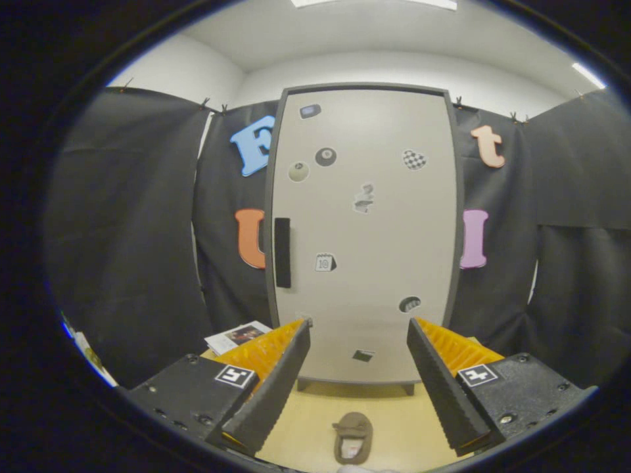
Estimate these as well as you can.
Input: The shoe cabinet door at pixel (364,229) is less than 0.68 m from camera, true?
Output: yes
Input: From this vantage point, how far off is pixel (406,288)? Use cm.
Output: 37.5 cm
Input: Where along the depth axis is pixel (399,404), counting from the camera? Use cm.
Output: 39.5 cm
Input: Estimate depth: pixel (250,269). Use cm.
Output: 96.0 cm
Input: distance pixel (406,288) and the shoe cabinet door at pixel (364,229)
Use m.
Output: 0.154 m
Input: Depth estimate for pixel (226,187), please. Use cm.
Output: 105.1 cm
